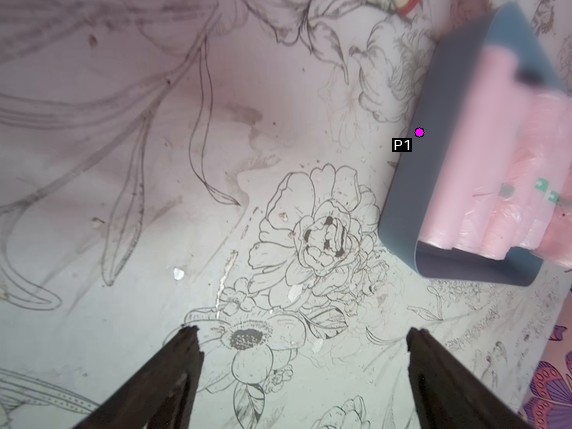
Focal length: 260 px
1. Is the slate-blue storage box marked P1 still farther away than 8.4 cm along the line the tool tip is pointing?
yep
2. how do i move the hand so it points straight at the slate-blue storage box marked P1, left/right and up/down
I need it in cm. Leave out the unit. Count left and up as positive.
-8.5, 4.2
